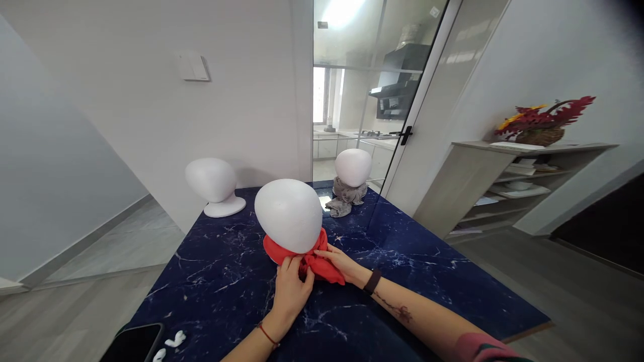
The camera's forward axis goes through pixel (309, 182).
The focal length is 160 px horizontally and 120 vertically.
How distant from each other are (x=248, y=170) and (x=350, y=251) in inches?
24.81

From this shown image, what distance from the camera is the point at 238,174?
0.767 meters

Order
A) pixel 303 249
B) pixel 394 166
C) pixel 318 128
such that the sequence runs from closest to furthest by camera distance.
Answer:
pixel 303 249 < pixel 394 166 < pixel 318 128

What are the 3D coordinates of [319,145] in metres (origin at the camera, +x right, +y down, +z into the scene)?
(0.211, -0.997, 3.206)

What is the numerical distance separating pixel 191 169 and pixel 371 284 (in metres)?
0.656

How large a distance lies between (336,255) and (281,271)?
13.1 centimetres

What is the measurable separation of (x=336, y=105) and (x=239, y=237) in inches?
134.50

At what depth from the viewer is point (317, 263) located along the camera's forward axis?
1.187 feet

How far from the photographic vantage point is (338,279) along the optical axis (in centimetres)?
34.6

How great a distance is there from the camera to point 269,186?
0.368 m

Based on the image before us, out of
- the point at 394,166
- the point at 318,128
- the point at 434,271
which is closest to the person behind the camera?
the point at 434,271

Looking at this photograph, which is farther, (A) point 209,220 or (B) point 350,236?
(A) point 209,220

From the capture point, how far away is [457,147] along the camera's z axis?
1014 mm

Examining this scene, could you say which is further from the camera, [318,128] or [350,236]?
[318,128]

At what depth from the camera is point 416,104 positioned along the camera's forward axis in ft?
3.344

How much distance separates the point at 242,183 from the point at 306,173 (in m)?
0.354

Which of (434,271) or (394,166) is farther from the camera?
(394,166)

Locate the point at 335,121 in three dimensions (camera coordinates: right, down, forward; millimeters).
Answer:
(511, -1563, 3034)

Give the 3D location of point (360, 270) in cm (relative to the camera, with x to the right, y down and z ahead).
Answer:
(11.1, 25.7, 34.0)

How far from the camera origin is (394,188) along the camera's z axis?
1.434m

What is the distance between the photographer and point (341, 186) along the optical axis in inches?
27.83

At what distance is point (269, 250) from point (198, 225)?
36.2 cm

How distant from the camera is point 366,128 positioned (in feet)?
8.686
